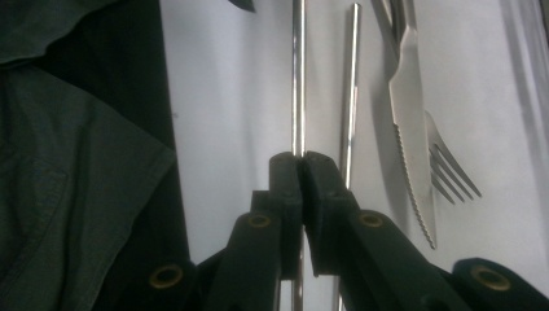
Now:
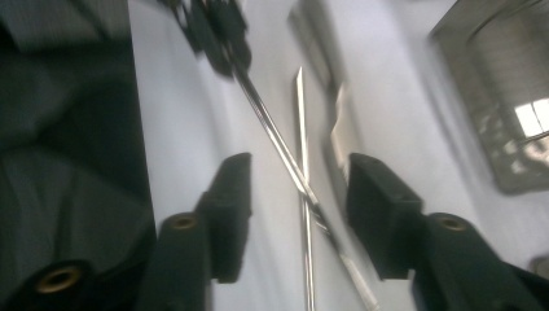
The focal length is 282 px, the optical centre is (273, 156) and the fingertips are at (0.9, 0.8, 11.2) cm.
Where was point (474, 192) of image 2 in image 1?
[541, 169]
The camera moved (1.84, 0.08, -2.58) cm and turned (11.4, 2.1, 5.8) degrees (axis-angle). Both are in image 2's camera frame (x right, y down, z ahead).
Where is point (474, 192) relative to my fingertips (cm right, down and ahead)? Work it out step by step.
In image 1: (541, 169)
Lens distortion: small
Corrected for the turn = (541, 169) rotated by (-11.4, -2.1, -5.8) degrees = (530, 198)
Disparity in x = 530 − 474 = 56 px
Pixels from centre = 530 − 273 = 257 px
Depth = (focal length × move right − pixels from centre × move ahead) / disparity = (282 × 1.84 − 257 × (-2.58)) / 56 = (518.88 − (-663.06)) / 56 = 1181.94 / 56 = 21.1 cm
Right of the camera ≈ 15.2 cm
Down from the camera ≈ 2.7 cm
Offset = (right, down, depth) − fingertips = (15.2, 2.7, 21.1) − (0.9, 0.8, 11.2) = (14.3, 1.9, 9.9) cm
If I closed now, would that point be between the fingertips? no
